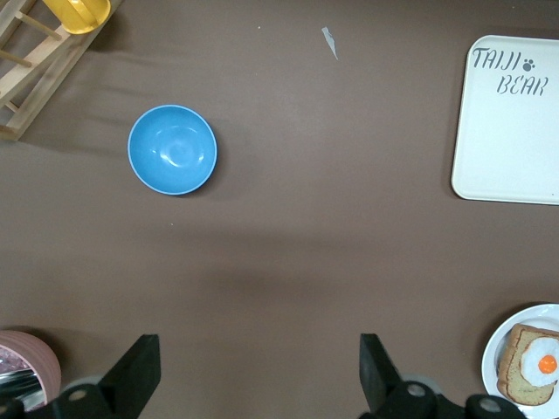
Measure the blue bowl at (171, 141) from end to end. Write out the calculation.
Physical size ≈ 13.5 cm
Edge pixels: (172, 105), (172, 194)
Size in pixels = 194 - 105 = 89 px
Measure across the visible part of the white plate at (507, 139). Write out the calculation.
Physical size ≈ 26.7 cm
Edge pixels: (504, 201), (514, 36)
Size in pixels = √((514 - 504)² + (201 - 36)²) = 165 px
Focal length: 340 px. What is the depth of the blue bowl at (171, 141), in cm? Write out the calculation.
Distance = focal length × physical size / size in pixels = 340 × 13.5 / 89 = 51.6 cm
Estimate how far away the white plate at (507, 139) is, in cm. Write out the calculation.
Distance = focal length × physical size / size in pixels = 340 × 26.7 / 165 = 55.0 cm
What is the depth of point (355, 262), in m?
0.593
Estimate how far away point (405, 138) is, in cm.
56.4
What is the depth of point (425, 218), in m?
0.584
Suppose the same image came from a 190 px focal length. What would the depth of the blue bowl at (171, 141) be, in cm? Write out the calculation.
Distance = focal length × physical size / size in pixels = 190 × 13.5 / 89 = 28.8 cm
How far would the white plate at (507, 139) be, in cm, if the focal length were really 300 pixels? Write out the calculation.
Distance = focal length × physical size / size in pixels = 300 × 26.7 / 165 = 48.5 cm
